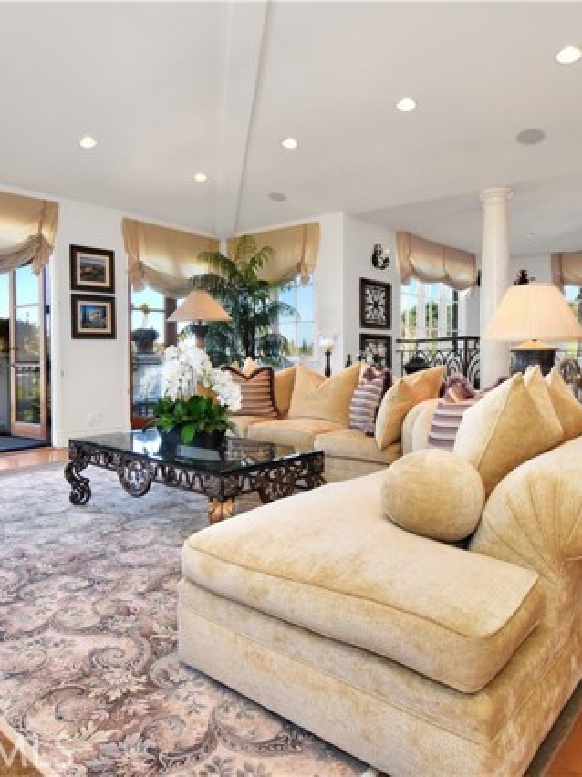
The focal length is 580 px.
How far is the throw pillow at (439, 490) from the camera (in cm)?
155.3
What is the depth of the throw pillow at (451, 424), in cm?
276.2
